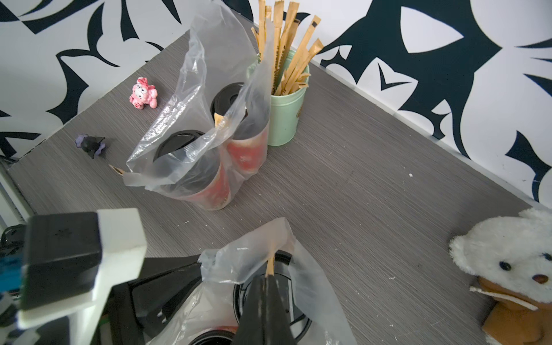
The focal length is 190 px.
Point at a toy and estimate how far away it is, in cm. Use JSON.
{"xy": [142, 94], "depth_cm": 46.5}
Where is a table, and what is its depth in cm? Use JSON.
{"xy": [373, 185], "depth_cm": 42.4}
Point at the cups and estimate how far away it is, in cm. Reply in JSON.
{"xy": [247, 155], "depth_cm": 32.7}
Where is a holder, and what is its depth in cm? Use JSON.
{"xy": [285, 119], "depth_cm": 36.8}
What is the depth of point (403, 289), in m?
0.356
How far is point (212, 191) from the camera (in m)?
0.281
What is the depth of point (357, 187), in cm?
42.3
